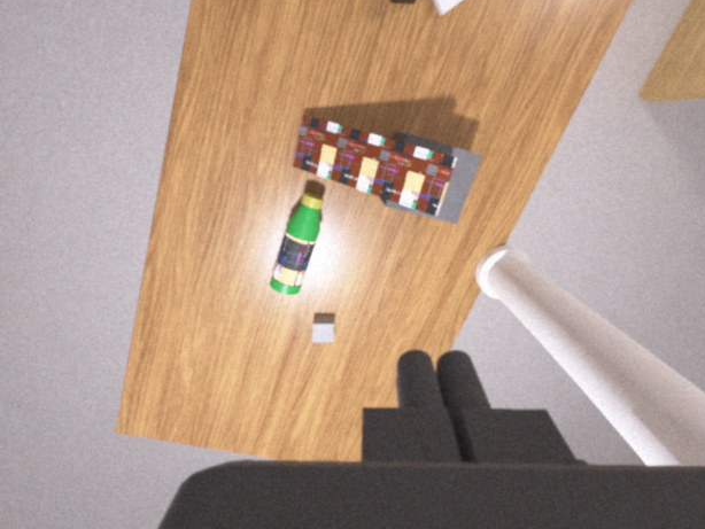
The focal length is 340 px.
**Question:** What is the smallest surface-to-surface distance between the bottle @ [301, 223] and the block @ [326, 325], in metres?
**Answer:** 0.06

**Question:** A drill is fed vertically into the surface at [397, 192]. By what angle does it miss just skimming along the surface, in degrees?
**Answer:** 59

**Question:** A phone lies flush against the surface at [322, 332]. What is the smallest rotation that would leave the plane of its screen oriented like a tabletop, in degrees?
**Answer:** 0

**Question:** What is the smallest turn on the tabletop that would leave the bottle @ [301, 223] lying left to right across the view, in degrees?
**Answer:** 70

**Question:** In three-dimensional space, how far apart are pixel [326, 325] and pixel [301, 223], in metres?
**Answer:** 0.18

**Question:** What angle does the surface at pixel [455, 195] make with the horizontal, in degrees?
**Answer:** 0

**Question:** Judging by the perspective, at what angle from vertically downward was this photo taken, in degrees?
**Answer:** 23

